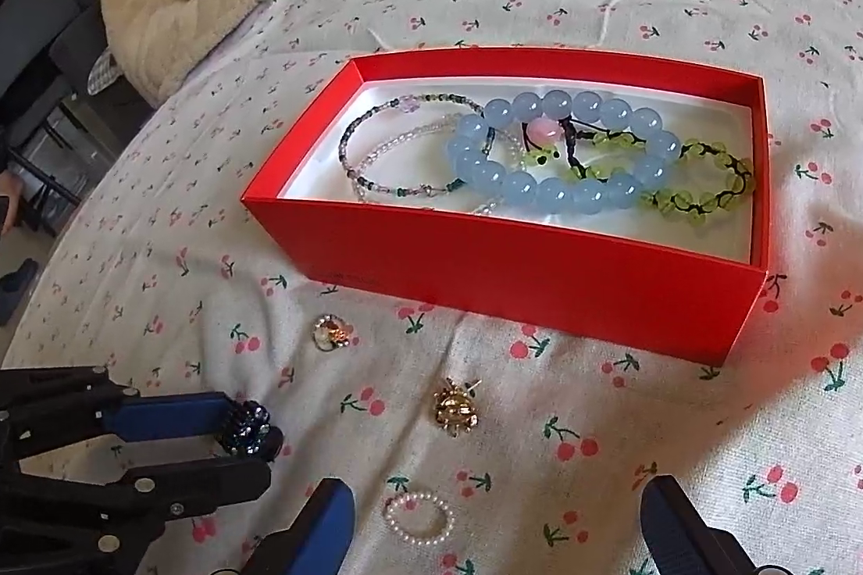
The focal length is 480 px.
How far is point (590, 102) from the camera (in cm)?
14.9
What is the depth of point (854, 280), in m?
0.14
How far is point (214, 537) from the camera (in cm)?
15.8
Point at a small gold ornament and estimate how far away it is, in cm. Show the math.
Position in the image: (455, 407)
Opposite edges: (455, 437), (457, 384)
Apparent size = sqrt((457 - 455)^2 + (437 - 384)^2) = 53 px
Actual size ≈ 1.9 cm
Depth = focal length * actual size / apparent size = 480 * 1.9 / 53 = 17.2 cm
